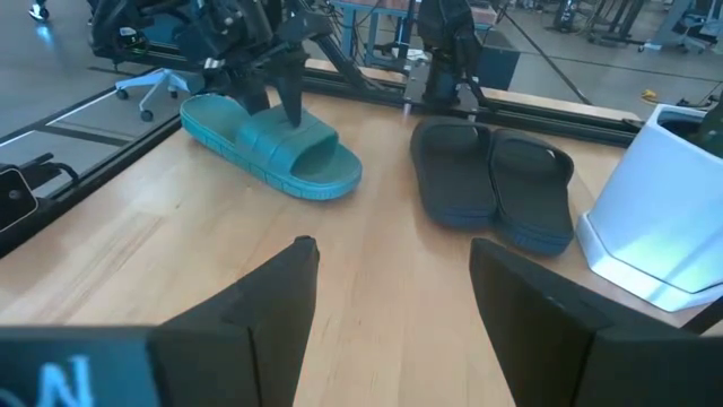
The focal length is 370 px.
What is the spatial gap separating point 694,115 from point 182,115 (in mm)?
528

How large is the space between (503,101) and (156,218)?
1.920ft

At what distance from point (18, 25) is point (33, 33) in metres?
0.314

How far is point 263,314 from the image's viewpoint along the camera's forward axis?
6.2 cm

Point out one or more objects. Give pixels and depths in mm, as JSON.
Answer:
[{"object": "white pot", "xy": [667, 204], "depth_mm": 289}, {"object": "green slide", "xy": [271, 144], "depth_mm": 382}]

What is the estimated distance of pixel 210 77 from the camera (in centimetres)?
40.2

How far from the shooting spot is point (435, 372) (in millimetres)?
257

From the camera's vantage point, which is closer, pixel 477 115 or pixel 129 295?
pixel 129 295

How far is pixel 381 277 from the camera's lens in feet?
1.059

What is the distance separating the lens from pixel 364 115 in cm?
60.2

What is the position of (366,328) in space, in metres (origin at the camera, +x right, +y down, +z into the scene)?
(0.003, 0.095, 0.280)

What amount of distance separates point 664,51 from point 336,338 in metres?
5.883

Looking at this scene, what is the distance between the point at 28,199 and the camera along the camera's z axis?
1.011ft

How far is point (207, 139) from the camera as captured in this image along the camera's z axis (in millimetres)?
434

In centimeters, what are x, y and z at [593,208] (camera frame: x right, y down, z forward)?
(23.7, 0.5, 37.6)

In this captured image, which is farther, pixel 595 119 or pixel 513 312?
pixel 595 119

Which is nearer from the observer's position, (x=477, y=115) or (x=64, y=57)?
(x=477, y=115)

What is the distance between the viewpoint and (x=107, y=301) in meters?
0.273
